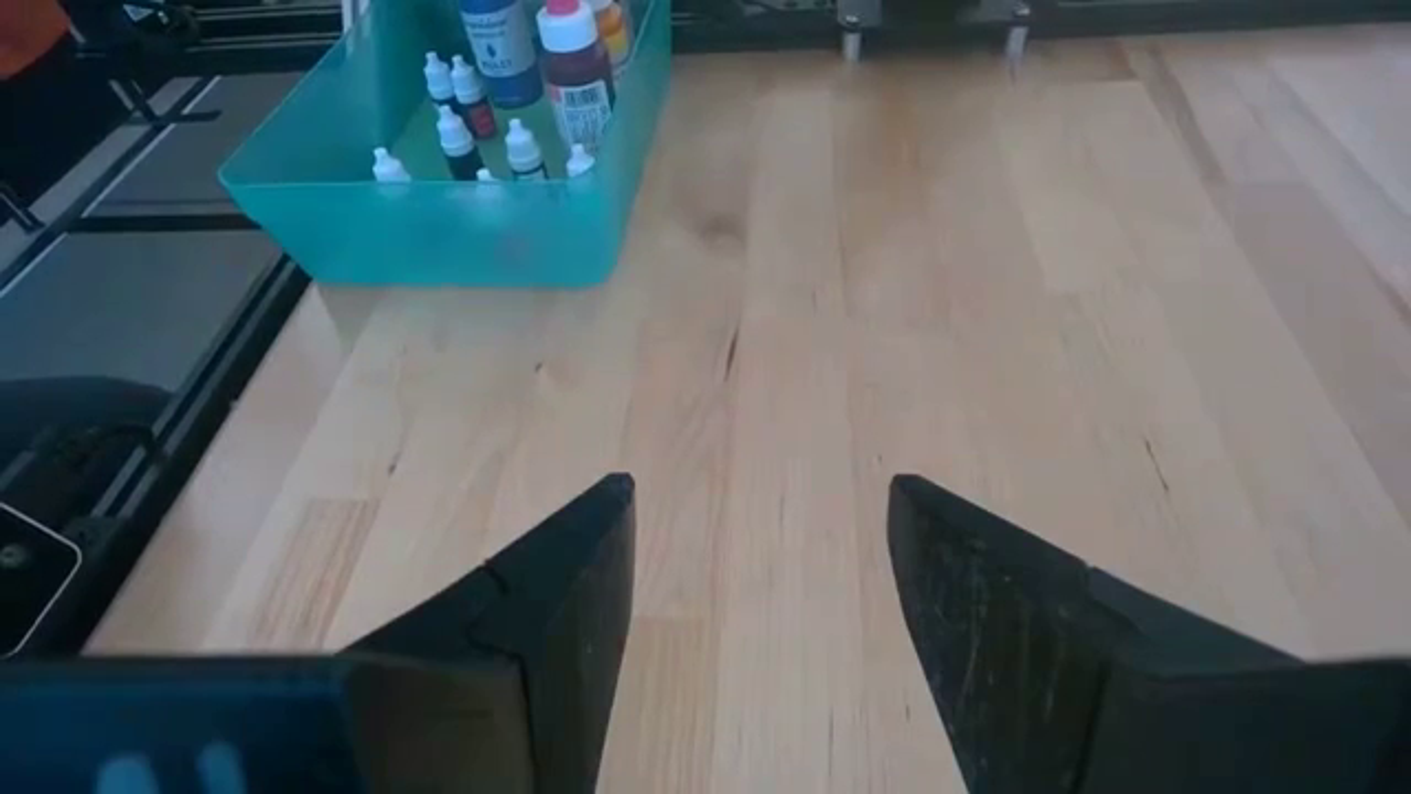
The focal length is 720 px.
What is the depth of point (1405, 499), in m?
0.253
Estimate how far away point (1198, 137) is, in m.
0.399
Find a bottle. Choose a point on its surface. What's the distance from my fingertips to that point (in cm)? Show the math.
Where the fingertips would meet: at (771, 515), depth ≈ 10.9 cm
Bottle: at (576, 54), depth ≈ 34.4 cm
Ahead = object depth − fingertip depth = 34.4 − 10.9 = 23.5 cm
Right of the fingertips ≈ -7.1 cm
Down from the fingertips ≈ -18.2 cm
Total distance = √(ahead² + right² + down²) = √(23.5² + (-7.1)² + (-18.2)²) = 30.6 cm
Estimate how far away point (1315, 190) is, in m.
0.362
